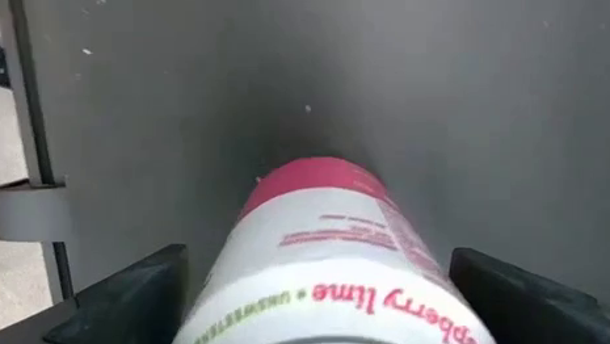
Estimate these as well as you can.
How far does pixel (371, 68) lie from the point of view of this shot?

0.174 m

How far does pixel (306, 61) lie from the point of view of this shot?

0.174 m

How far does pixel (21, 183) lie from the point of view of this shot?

0.200 m

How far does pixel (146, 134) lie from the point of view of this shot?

0.182 m

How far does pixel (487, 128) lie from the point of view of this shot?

0.176 m

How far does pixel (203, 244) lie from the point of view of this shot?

0.190 m

